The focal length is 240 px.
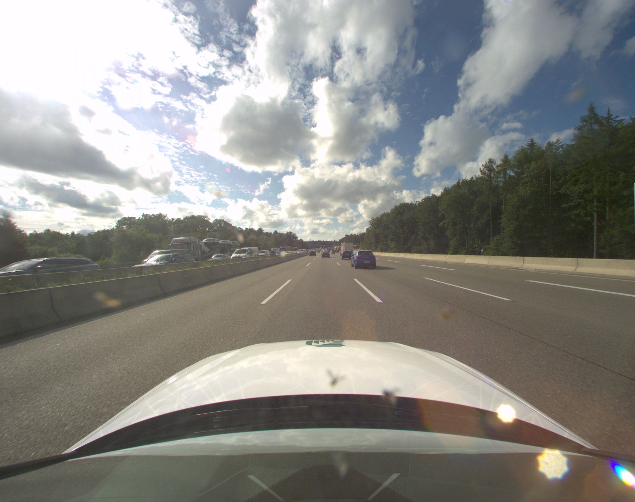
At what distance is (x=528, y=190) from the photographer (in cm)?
4755

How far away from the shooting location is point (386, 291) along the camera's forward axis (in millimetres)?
8723

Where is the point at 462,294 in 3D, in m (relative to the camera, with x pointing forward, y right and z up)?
(7.72, 4.55, -1.45)

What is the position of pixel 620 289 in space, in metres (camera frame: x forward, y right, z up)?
(8.22, 10.35, -1.35)

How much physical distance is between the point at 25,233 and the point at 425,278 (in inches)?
1743

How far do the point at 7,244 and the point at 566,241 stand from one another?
80357 millimetres

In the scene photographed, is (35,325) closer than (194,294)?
Yes

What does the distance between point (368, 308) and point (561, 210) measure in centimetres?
6385

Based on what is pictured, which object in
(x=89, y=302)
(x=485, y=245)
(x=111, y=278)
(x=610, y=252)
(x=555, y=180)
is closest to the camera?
(x=89, y=302)

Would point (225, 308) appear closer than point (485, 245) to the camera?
Yes

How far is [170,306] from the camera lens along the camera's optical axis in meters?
6.94

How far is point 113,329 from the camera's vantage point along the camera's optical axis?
4902 mm

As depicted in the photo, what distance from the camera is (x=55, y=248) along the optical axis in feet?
122

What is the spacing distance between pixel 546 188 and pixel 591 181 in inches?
490

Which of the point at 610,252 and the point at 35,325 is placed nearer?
the point at 35,325

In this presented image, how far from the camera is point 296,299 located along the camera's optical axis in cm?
755

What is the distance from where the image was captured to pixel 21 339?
174 inches

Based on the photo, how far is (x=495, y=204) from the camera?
57.6 m

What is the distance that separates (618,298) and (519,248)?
49968 mm

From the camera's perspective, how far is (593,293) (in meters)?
7.57

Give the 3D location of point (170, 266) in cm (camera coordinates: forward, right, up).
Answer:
(1176, -748, -83)

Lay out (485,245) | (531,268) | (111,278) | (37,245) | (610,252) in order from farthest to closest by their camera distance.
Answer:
1. (485,245)
2. (610,252)
3. (37,245)
4. (531,268)
5. (111,278)

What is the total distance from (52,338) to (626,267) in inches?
809
